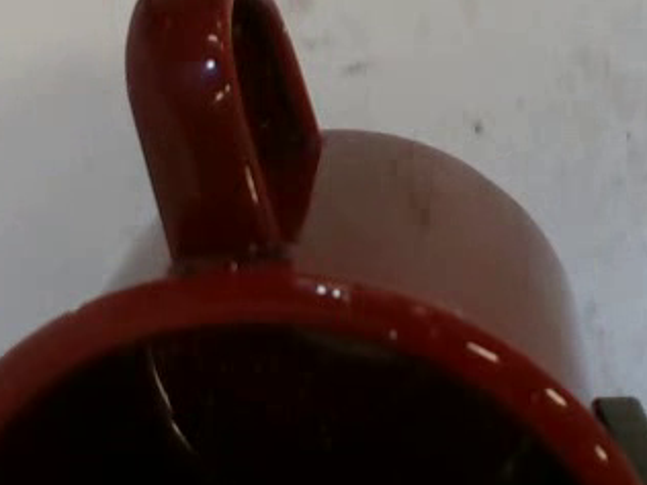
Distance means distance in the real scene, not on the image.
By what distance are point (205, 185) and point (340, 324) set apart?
2.6cm

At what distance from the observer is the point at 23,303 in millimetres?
313

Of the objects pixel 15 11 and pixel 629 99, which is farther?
pixel 15 11

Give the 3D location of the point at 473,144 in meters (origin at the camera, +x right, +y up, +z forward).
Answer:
(0.037, 0.024, 0.301)

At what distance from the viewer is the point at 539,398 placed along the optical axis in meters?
0.13

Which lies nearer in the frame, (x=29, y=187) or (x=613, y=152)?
(x=613, y=152)

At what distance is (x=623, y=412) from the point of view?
164mm

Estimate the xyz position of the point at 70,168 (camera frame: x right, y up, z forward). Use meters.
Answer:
(-0.065, 0.019, 0.322)

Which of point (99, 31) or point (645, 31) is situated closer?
point (645, 31)

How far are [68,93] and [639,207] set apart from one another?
0.492 feet

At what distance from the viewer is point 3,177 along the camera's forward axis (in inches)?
12.82

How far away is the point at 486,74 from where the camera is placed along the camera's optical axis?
1.003 ft

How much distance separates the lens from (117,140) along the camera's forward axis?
1.055ft

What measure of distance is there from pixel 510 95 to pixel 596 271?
0.05 metres

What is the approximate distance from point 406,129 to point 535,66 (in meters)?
0.04

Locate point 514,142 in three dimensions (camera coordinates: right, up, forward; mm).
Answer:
(46, 24, 299)

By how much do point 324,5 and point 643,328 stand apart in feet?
0.38

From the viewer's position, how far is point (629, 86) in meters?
0.30

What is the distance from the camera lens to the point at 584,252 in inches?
11.30

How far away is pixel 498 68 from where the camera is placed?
12.03 inches
